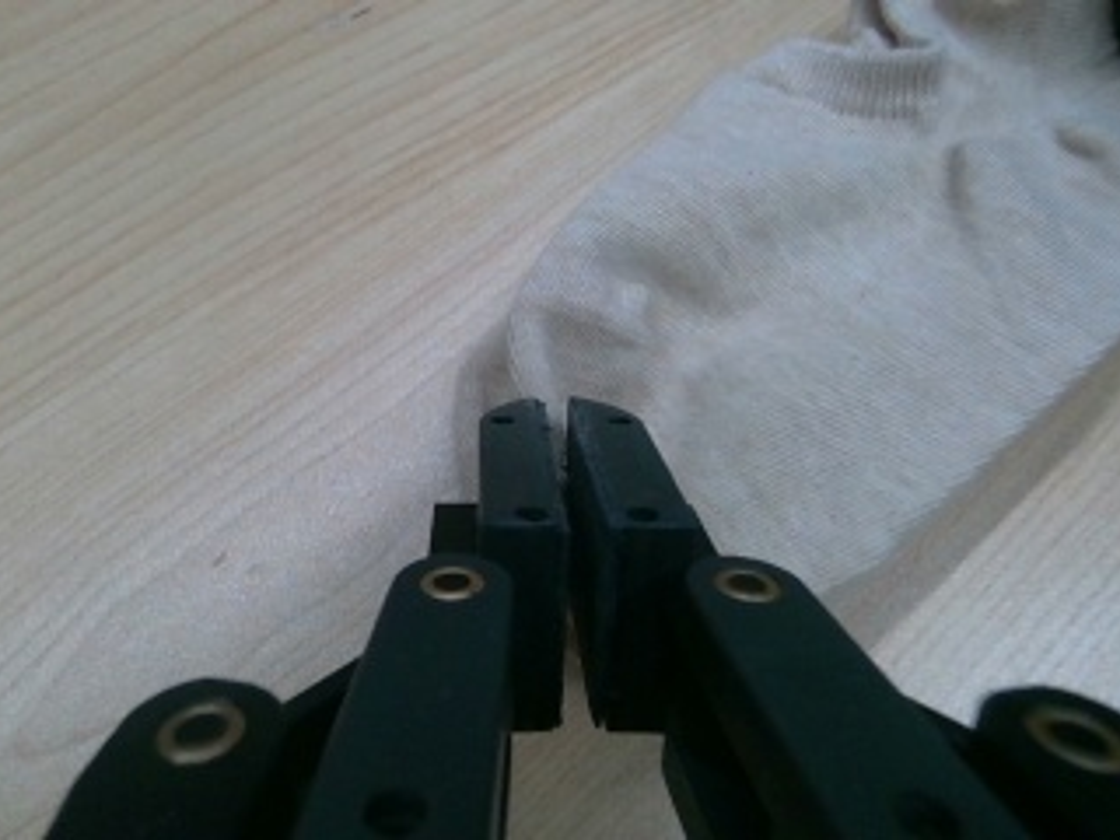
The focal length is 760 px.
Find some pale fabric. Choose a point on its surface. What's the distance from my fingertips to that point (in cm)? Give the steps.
Where the fingertips would meet: at (544, 471), depth ≈ 11.4 cm
Pale fabric: at (841, 285), depth ≈ 13.8 cm
Ahead = object depth - fingertip depth = 13.8 - 11.4 = 2.4 cm
Right of the fingertips ≈ 5.7 cm
Down from the fingertips ≈ -3.2 cm
Straight-line distance = √(ahead² + right² + down²) = √(2.4² + 5.7² + (-3.2)²) = 7.0 cm
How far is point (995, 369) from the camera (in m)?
0.125
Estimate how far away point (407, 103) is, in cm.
18.1
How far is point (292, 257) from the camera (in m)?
0.161
